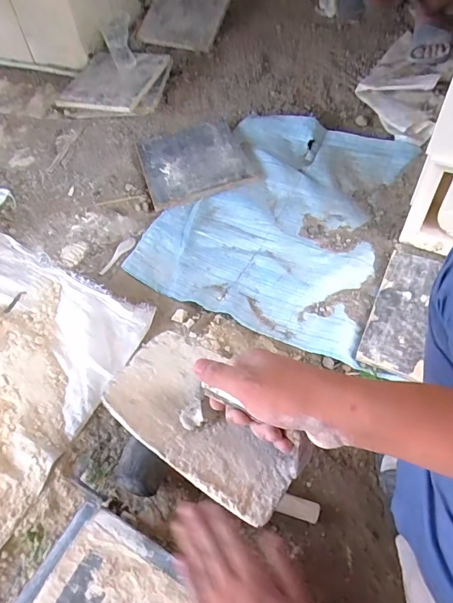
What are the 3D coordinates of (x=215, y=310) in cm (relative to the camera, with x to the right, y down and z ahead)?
(-2.0, 1.8, 82.3)

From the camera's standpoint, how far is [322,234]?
89.8 cm

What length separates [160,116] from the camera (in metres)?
1.116

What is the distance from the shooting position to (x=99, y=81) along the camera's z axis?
3.850 ft

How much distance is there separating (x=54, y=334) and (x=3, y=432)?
0.188 m

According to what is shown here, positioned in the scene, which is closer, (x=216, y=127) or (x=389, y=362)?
(x=389, y=362)

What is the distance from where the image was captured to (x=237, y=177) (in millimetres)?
976

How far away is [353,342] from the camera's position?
772 millimetres

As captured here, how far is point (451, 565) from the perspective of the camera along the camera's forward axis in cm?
46.3

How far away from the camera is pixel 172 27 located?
1.276 meters

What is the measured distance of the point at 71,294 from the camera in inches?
33.11

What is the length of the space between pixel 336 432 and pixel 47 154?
1.057 meters

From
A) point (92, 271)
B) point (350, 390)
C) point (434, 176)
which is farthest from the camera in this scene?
point (92, 271)

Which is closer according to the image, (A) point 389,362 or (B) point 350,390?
(B) point 350,390

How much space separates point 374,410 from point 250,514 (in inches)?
5.89

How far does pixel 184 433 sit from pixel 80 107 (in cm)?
102.0

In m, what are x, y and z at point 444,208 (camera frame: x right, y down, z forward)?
(0.392, -0.167, 0.788)

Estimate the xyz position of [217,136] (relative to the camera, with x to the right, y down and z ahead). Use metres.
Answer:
(-0.022, -0.392, 1.043)

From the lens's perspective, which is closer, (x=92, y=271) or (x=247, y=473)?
(x=247, y=473)

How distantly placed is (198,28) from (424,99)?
0.668 meters

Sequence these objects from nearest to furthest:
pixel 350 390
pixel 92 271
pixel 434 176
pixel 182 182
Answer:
pixel 350 390 → pixel 434 176 → pixel 92 271 → pixel 182 182

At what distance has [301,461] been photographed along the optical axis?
391 millimetres

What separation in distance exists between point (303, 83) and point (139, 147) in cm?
46.3
